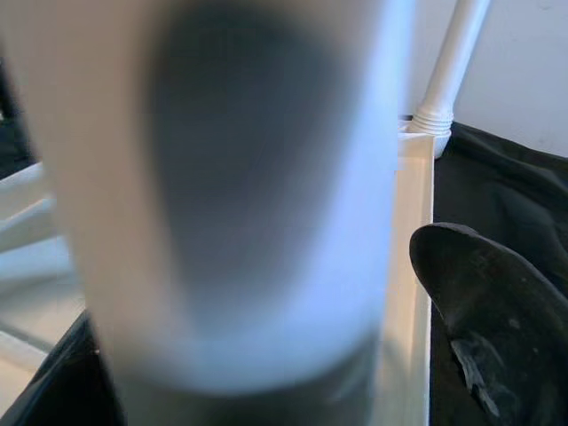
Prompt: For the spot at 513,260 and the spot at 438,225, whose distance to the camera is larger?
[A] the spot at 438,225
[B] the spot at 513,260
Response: [A] the spot at 438,225

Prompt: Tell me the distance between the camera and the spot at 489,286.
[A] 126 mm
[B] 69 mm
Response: [B] 69 mm

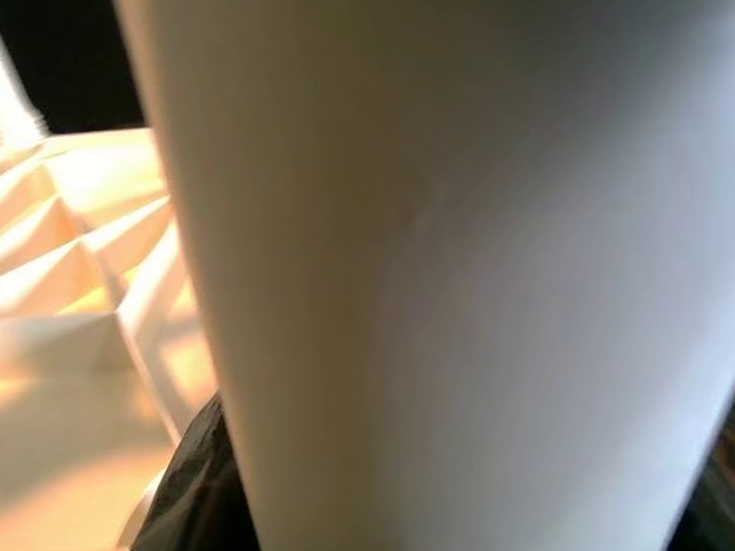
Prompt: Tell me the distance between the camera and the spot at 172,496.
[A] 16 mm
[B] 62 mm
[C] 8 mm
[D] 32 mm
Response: [B] 62 mm

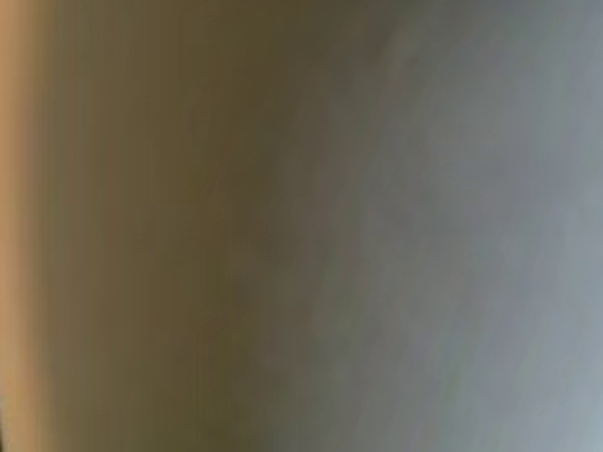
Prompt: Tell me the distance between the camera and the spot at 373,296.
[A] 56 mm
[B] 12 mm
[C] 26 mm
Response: [A] 56 mm

